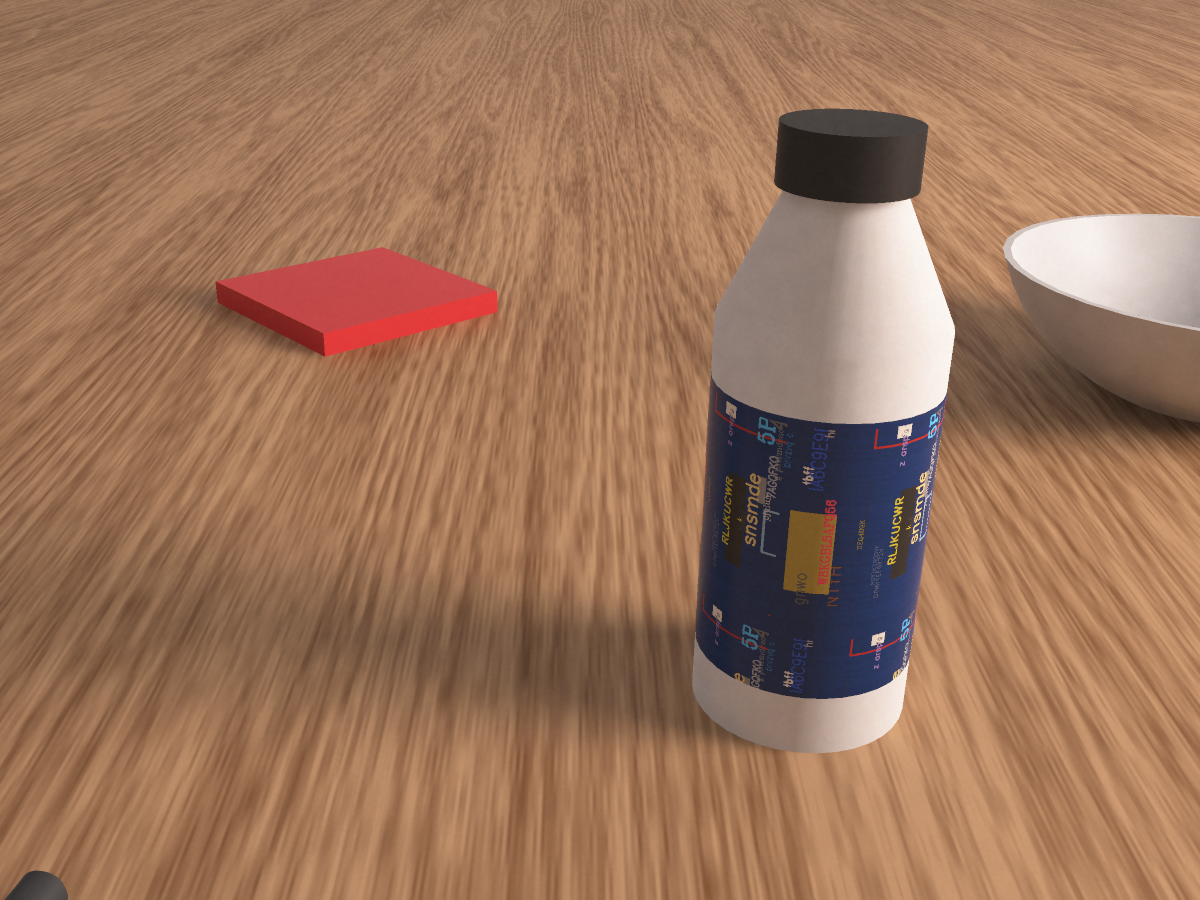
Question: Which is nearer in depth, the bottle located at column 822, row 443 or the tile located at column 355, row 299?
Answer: the bottle

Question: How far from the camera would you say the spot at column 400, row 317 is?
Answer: 21.6 in

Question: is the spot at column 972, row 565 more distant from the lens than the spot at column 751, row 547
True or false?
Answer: true

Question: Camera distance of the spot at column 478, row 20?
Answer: 60.2 in

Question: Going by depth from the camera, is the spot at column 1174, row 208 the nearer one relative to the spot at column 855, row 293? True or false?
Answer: false

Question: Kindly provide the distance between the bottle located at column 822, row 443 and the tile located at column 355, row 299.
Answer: 13.2 in

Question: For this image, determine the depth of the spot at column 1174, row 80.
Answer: 48.6 in

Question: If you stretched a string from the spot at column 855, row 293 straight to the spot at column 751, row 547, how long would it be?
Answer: 2.4 in

